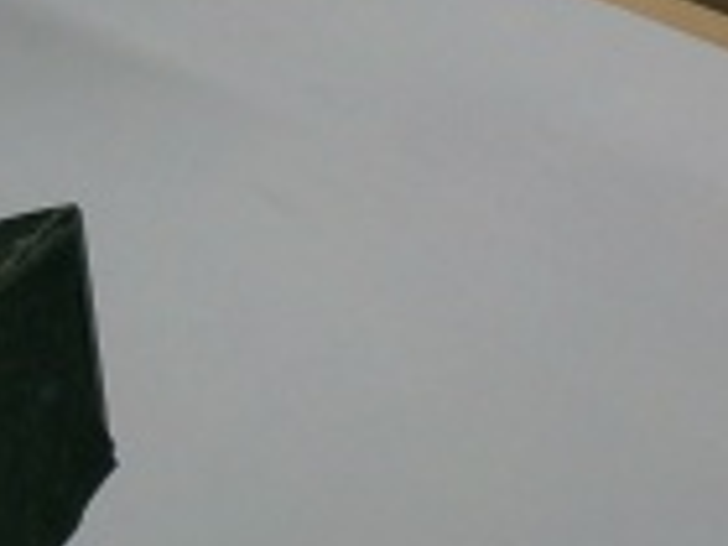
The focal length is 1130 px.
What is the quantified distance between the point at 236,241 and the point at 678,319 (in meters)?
0.113

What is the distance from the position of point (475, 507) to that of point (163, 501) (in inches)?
2.31

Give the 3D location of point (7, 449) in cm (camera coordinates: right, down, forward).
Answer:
(-2.4, 1.2, 8.4)

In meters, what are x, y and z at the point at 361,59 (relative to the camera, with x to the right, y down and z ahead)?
(0.000, -0.073, 0.387)

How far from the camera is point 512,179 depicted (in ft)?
1.084

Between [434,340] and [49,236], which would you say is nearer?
[49,236]

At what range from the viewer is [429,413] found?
24.5cm

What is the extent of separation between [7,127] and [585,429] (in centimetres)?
18.3

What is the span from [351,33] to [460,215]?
12.1cm

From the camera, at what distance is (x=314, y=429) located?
239mm

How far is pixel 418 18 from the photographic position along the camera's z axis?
423mm

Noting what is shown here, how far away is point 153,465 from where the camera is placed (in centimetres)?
22.7

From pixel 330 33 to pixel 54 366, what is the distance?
0.326 m

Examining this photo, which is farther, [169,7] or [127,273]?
[169,7]

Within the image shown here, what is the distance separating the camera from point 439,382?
254 millimetres

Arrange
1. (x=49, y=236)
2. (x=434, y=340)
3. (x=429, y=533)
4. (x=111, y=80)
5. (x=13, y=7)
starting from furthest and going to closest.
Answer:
1. (x=13, y=7)
2. (x=111, y=80)
3. (x=434, y=340)
4. (x=429, y=533)
5. (x=49, y=236)

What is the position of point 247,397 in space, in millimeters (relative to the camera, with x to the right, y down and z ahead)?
(-23, 26, 245)

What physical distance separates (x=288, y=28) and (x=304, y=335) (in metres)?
0.172

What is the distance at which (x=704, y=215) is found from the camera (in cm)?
32.4

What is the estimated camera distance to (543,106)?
371mm

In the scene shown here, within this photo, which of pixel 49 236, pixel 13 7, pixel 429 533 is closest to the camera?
pixel 49 236

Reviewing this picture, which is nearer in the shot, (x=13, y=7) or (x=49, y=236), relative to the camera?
(x=49, y=236)

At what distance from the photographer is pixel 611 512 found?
0.226 metres
